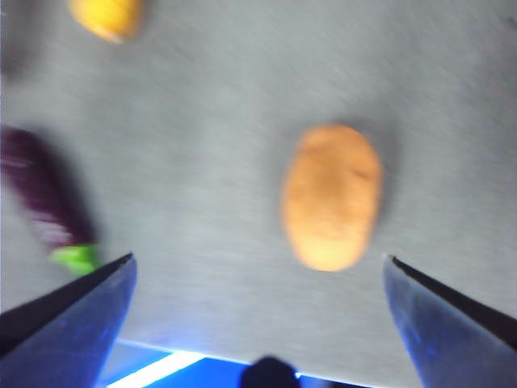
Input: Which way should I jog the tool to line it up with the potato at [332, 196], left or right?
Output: right
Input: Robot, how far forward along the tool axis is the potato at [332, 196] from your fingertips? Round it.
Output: 3 in
